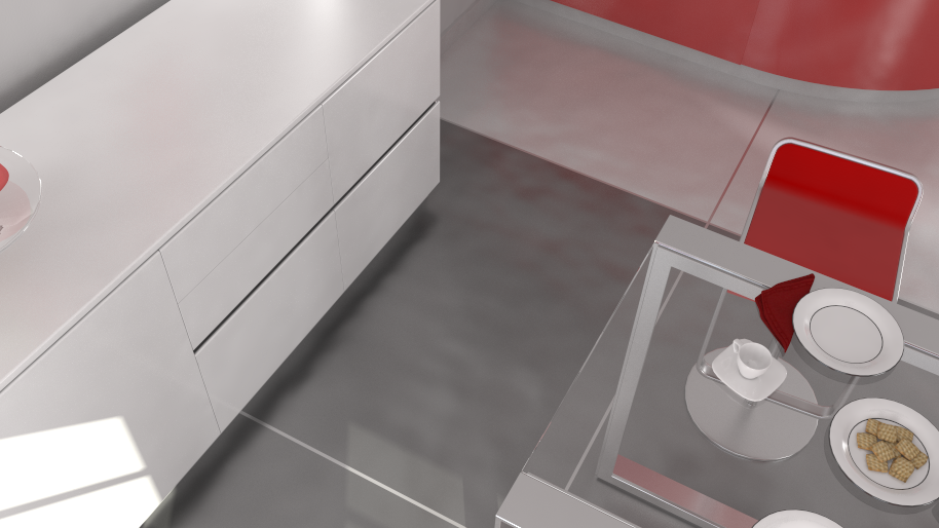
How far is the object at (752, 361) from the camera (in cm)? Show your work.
Opposite edges: (749, 340), (749, 379)
Actual span: about 7.1 cm
Apparent span = 379 - 340 = 39 px
Focal length: about 910 px
Depth = focal length * actual span / apparent span = 910 * 7.1 / 39 = 165.7 cm
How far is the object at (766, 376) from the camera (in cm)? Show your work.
Opposite edges: (726, 347), (772, 393)
Actual span: about 12.1 cm
Apparent span = sqrt((772 - 726)^2 + (393 - 347)^2) = 65 px
Depth = focal length * actual span / apparent span = 910 * 12.1 / 65 = 169.4 cm
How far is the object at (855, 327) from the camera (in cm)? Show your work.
Opposite edges: (795, 333), (902, 333)
Actual span: about 20.9 cm
Apparent span = 902 - 795 = 107 px
Depth = focal length * actual span / apparent span = 910 * 20.9 / 107 = 177.7 cm
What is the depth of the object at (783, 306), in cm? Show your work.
Opposite edges: (812, 273), (783, 350)
Actual span: about 16.3 cm
Apparent span = sqrt((812 - 783)^2 + (350 - 273)^2) = 82 px
Depth = focal length * actual span / apparent span = 910 * 16.3 / 82 = 180.9 cm
